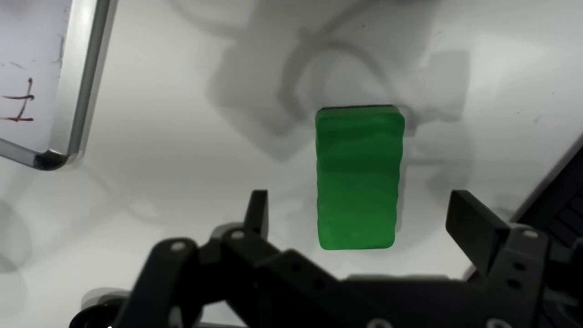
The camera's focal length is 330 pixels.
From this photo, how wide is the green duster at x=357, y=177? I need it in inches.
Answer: The green duster at x=357, y=177: about 2.2 inches.
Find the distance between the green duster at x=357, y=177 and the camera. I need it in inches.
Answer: Close to 8.7 inches.
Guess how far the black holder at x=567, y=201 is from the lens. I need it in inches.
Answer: Its depth is about 8.9 inches.
